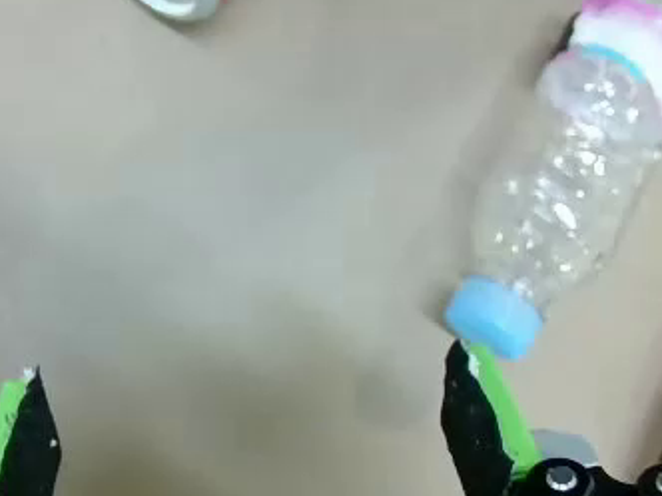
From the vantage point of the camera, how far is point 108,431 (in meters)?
0.227

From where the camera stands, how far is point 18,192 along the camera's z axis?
0.223 metres

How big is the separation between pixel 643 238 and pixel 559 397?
0.076 meters

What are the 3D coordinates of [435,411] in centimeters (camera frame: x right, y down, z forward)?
(3.9, 5.9, 25.8)

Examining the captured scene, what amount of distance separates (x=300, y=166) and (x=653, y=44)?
0.140 m

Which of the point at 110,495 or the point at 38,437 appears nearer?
the point at 38,437

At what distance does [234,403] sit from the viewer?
0.784ft

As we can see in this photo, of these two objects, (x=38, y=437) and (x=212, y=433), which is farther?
(x=212, y=433)

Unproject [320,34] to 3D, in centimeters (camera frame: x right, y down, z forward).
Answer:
(-0.3, -7.7, 25.5)

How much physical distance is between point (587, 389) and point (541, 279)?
0.066 m

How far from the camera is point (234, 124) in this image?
0.801 feet

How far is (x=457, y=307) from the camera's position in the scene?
0.244 m

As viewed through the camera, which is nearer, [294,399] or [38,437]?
[38,437]

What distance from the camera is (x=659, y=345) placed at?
288mm

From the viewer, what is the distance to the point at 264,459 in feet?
0.788

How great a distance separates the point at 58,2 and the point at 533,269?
0.188 meters

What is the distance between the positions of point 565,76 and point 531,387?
0.118m

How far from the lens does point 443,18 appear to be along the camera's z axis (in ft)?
0.881

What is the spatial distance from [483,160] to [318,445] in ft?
0.395

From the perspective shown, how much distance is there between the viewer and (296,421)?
24.4 centimetres

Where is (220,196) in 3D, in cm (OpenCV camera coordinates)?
(-3.7, -1.7, 24.2)
